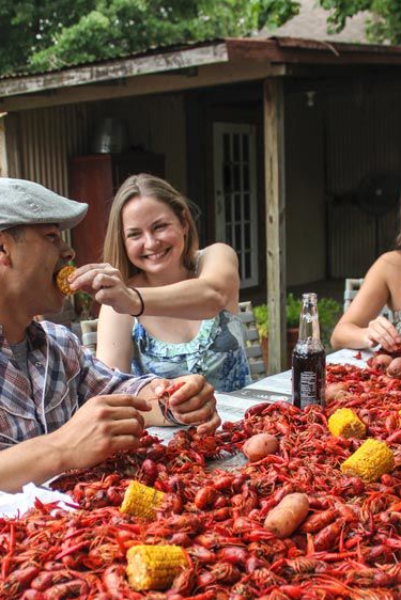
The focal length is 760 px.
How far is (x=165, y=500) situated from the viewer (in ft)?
6.07

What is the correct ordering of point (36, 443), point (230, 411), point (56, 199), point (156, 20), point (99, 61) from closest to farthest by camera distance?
point (36, 443)
point (56, 199)
point (230, 411)
point (99, 61)
point (156, 20)

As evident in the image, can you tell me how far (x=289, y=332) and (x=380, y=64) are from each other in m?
3.54

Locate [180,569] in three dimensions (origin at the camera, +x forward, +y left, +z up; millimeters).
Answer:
(1463, 40, -531)

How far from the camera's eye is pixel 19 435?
8.29 feet

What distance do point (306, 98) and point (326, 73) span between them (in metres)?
5.28

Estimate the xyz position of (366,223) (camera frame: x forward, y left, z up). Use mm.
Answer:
(15286, -3251, 1479)

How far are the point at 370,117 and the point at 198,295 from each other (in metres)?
12.5

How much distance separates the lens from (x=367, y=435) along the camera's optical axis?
8.12 ft

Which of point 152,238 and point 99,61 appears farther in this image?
point 99,61

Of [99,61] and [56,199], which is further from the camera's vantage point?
[99,61]

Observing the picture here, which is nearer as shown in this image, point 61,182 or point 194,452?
point 194,452

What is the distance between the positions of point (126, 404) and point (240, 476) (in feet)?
1.39

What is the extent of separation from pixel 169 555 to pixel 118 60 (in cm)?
641

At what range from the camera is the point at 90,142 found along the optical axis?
35.2 ft

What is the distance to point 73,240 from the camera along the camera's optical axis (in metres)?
10.4

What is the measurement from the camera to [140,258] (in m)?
3.82

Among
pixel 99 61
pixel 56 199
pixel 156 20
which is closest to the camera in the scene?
pixel 56 199

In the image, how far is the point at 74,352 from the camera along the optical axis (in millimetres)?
2994

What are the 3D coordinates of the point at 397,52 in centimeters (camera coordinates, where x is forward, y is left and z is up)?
(888, -219, 274)

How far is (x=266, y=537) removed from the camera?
1628 mm

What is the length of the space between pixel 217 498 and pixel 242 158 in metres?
12.1

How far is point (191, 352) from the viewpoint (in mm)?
3721
